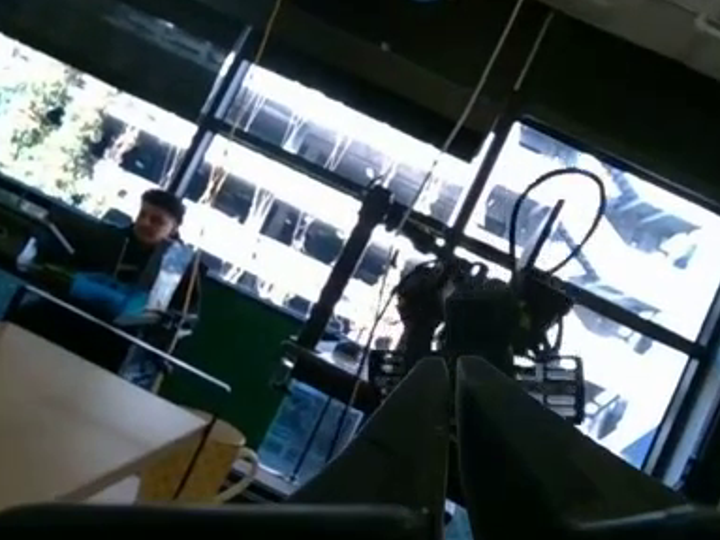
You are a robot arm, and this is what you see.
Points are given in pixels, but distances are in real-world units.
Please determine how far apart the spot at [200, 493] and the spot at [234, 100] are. 9.7ft.
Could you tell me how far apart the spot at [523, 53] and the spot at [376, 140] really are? 2.9ft.
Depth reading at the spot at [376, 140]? 10.7ft.
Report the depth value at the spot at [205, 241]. 10.9ft.
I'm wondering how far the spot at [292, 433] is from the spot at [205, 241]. 3.7ft.
